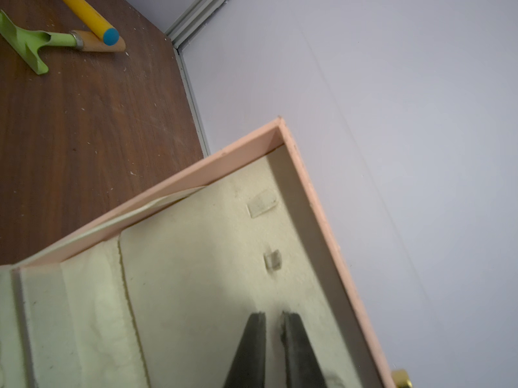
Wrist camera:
Query: Cutting the photo along a vertical line between the green toy rake near 30,40 and the raised lid near 316,208, which half, right or left, would the raised lid near 316,208 end up in?
Result: Right.
Query: In the camera image, if the gripper moves a little to the left, is it moving away from or toward the green toy rake near 30,40?
Result: Toward.
